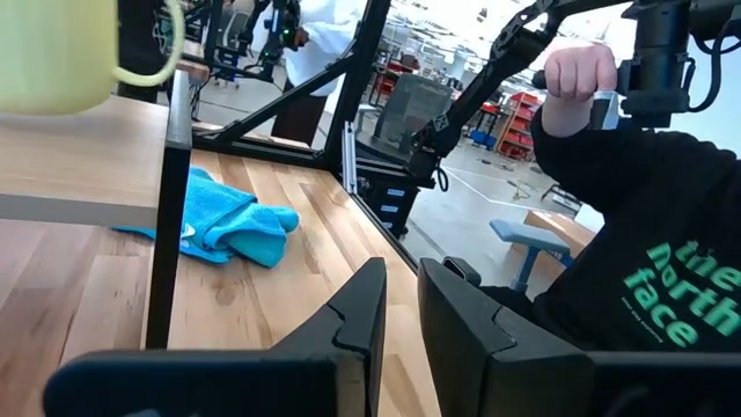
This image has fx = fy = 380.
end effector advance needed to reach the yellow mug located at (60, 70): 11 cm.
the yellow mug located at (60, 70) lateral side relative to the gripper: Left.
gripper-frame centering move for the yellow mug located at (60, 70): Left: 17 cm, then up: 6 cm.
